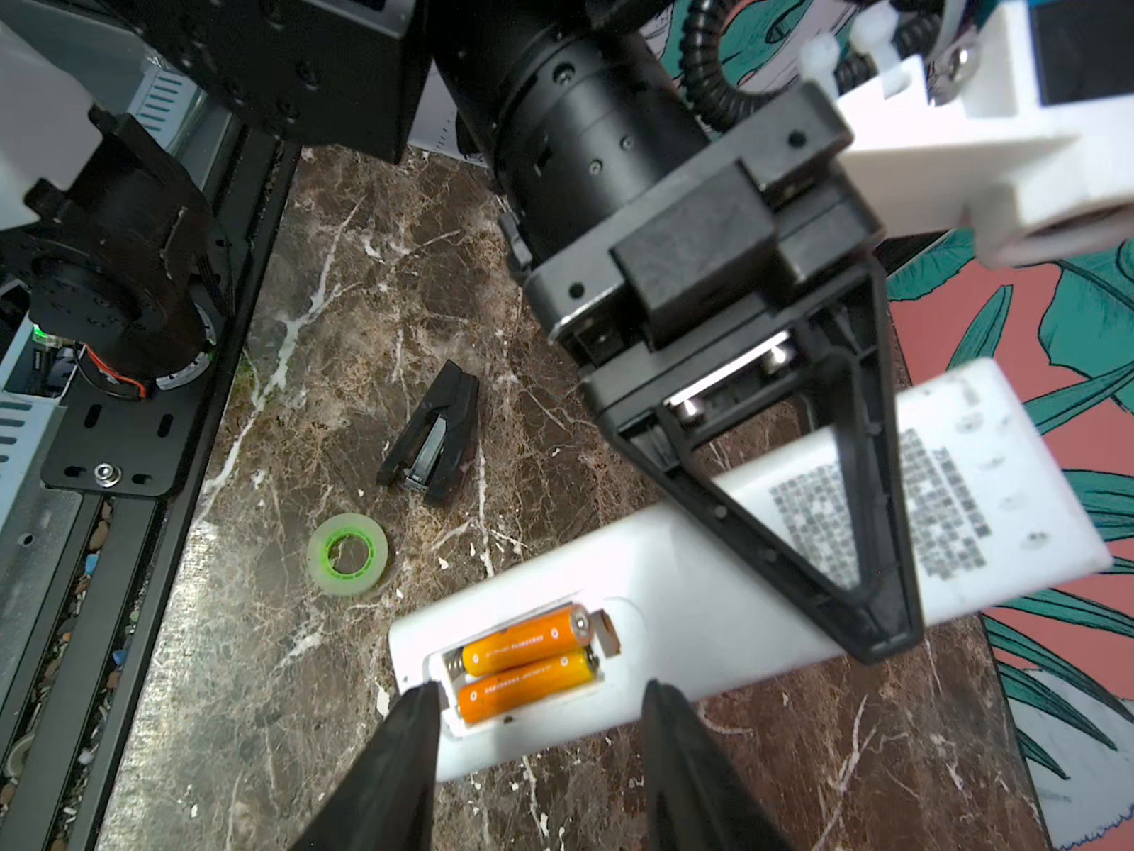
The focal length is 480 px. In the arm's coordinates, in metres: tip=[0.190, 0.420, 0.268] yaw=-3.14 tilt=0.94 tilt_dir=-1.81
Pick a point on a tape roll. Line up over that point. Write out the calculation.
Tape roll: pixel (351, 530)
Spot straight below the gripper: (477, 703)
Gap right in the picture ≈ -0.051 m
Gap up in the picture ≈ 0.093 m
Picture right, in the arm's axes = (cos(yaw), sin(yaw)) = (cos(-3.14), sin(-3.14)) = (-1.000, -0.002)
Picture up, in the arm's axes = (-sin(yaw), cos(yaw)) = (0.002, -1.000)
Move = gap right × picture right + gap up × picture up = -0.051 × (-1.000, -0.002) + 0.093 × (0.002, -1.000) = (0.051, -0.093) m
Goal = tip + move = (0.190, 0.420) + (0.051, -0.093) = (0.241, 0.327) m
Length of the move = √(0.051² + (-0.093)²) = 0.106 m
Lined up already (within 0.02 m)? 0.106 ≥ 0.02, so no
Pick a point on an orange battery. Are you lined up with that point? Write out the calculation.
Orange battery: pixel (521, 686)
Spot straight below the gripper: (477, 703)
Gap right in the picture ≈ 0.011 m
Gap up in the picture ≈ 0.004 m
Picture right, in the arm's axes = (cos(yaw), sin(yaw)) = (cos(-3.14), sin(-3.14)) = (-1.000, -0.002)
Picture up, in the arm's axes = (-sin(yaw), cos(yaw)) = (0.002, -1.000)
Move = gap right × picture right + gap up × picture up = 0.011 × (-1.000, -0.002) + 0.004 × (0.002, -1.000) = (-0.011, -0.004) m
Goal = tip + move = (0.190, 0.420) + (-0.011, -0.004) = (0.179, 0.416) m
Length of the move = √((-0.011)² + (-0.004)²) = 0.012 m
Lined up (within 0.02 m)? 0.012 < 0.02, so yes
